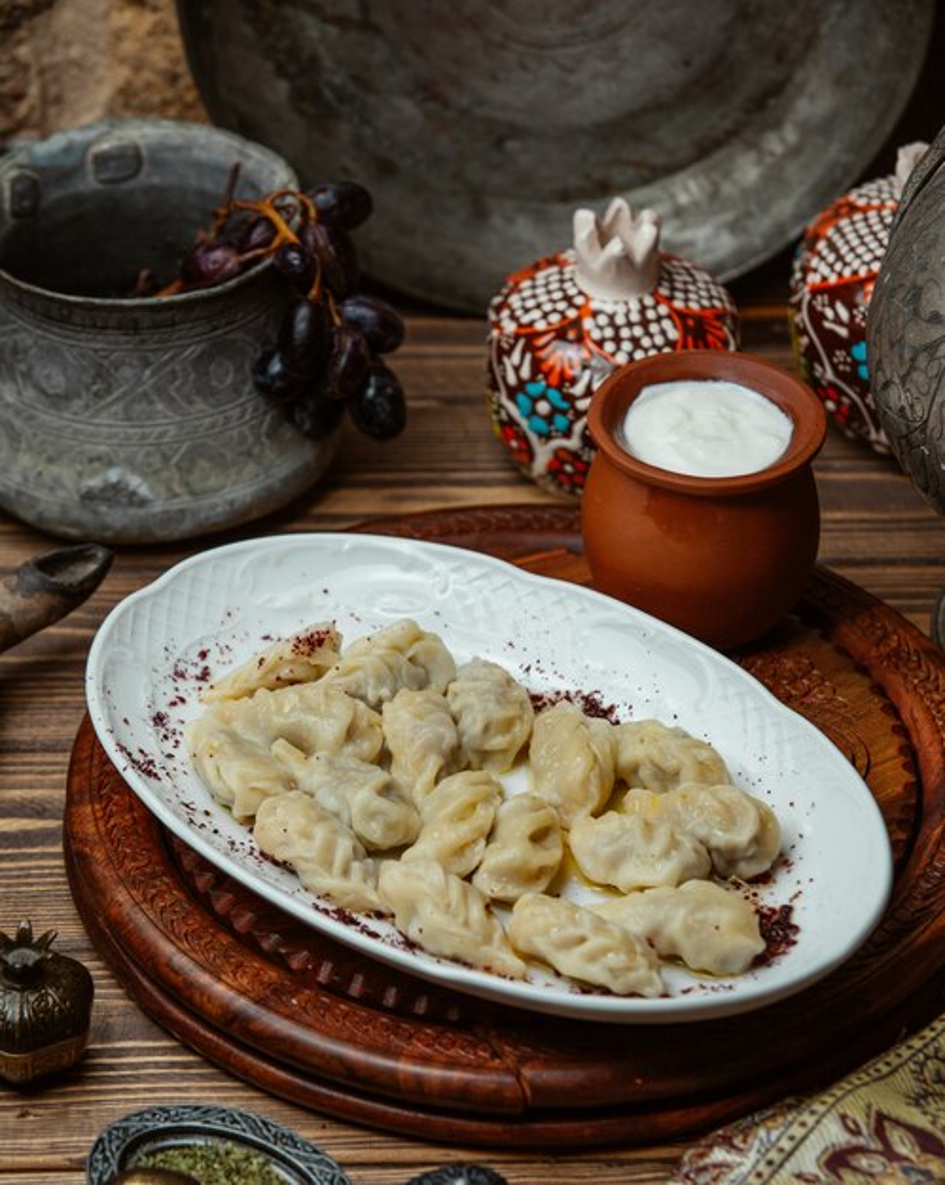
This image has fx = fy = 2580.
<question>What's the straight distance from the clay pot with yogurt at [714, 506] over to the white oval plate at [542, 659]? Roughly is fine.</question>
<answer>92 millimeters</answer>
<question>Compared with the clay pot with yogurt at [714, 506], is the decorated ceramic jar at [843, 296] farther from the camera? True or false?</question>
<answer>true</answer>
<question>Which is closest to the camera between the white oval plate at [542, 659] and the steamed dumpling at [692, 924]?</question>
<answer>the steamed dumpling</answer>
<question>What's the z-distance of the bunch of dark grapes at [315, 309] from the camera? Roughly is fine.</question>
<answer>1098 millimeters</answer>
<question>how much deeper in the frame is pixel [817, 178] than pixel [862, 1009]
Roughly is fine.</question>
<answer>425 millimeters</answer>
